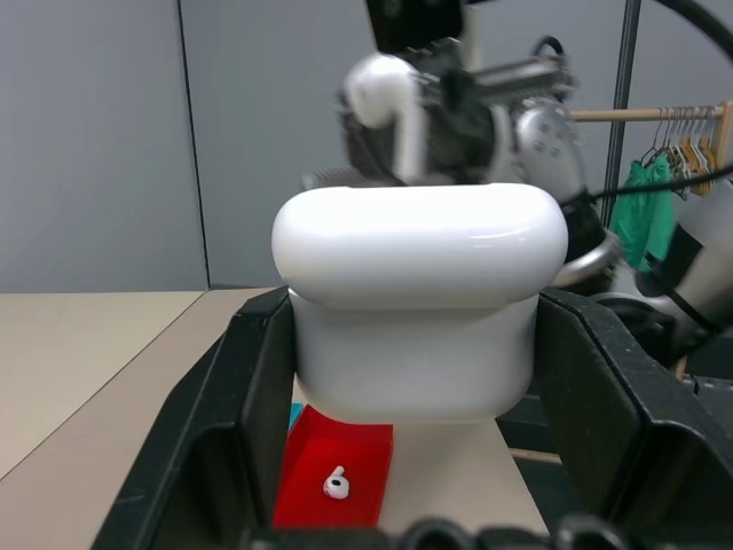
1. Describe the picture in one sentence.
A black gripper holds a glossy white rounded case above a table with a red tray containing a white earbud, while robot arms and a clothes rail with hangers and green clothing appear in the background.
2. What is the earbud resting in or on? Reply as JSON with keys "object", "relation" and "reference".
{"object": "white earbud", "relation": "in", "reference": "red tray"}
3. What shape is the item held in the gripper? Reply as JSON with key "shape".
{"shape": "rounded rectangular"}
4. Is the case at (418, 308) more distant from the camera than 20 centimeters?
no
